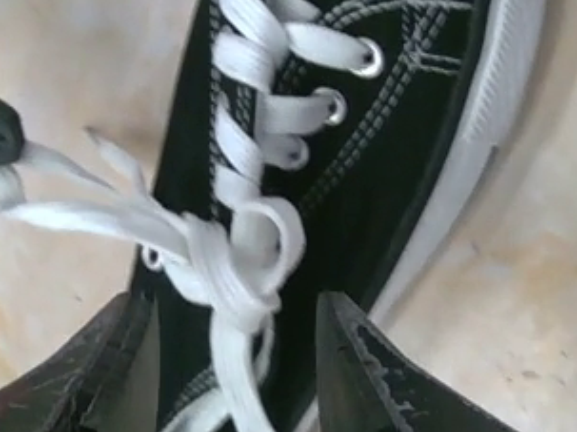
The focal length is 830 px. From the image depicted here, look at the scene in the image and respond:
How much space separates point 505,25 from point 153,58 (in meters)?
0.127

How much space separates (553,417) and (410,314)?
0.046 metres

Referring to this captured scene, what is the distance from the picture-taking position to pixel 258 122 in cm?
20.1

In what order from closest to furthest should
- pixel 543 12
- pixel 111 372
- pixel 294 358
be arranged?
pixel 111 372
pixel 543 12
pixel 294 358

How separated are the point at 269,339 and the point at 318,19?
0.264 ft

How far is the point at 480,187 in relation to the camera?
0.727ft

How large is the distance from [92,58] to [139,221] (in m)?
0.108

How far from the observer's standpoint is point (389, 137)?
20.4 cm

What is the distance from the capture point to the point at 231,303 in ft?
0.624

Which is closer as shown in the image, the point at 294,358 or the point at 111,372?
the point at 111,372

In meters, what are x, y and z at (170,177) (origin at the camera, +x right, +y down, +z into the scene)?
(-0.034, -0.011, 0.233)

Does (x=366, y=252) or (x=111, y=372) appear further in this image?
(x=366, y=252)

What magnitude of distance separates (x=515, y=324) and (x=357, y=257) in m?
0.047

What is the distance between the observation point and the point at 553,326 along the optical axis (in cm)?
21.5

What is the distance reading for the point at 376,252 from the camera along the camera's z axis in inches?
8.25

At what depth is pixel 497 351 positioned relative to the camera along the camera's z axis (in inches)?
8.80

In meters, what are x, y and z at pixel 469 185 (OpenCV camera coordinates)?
(0.045, -0.008, 0.209)

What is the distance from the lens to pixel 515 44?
19.5cm

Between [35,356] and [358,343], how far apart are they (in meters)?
0.235

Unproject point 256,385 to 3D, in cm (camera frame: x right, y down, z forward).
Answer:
(-0.8, 4.3, 20.8)

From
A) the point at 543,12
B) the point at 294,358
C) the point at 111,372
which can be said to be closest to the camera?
the point at 111,372

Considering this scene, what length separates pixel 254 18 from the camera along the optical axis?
0.196m
